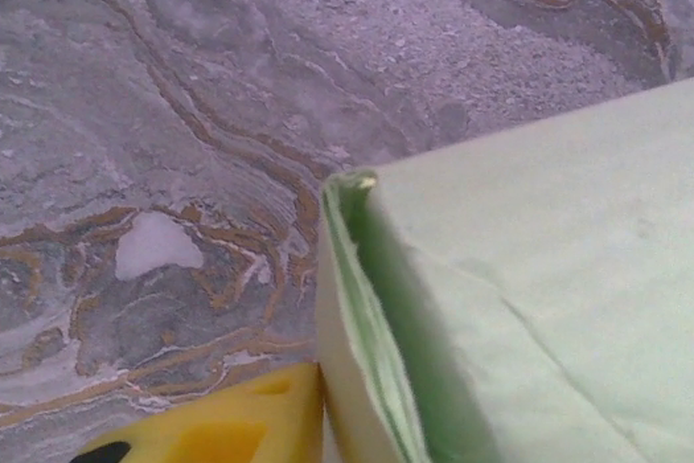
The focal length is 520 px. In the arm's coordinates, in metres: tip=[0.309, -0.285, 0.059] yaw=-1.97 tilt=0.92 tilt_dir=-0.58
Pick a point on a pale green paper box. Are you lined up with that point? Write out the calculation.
Pale green paper box: at (550, 295)
Where the gripper would land, going straight down: (374, 389)
Error right in the picture ≈ 0.019 m
Error up in the picture ≈ 0.010 m
Picture right, in the arm's axes = (cos(yaw), sin(yaw)) = (cos(-1.97), sin(-1.97)) = (-0.389, -0.921)
Picture up, in the arm's axes = (-sin(yaw), cos(yaw)) = (0.921, -0.389)
Move = error right * picture right + error up * picture up = 0.019 * (-0.389, -0.921) + 0.010 * (0.921, -0.389) = (0.002, -0.021) m
Target = tip + move = (0.309, -0.285) + (0.002, -0.021) = (0.311, -0.306) m
Distance to move = sqrt(0.002^2 + (-0.021)^2) = 0.021 m
Lined up (within 0.02 m)? 0.021 >= 0.02, so no
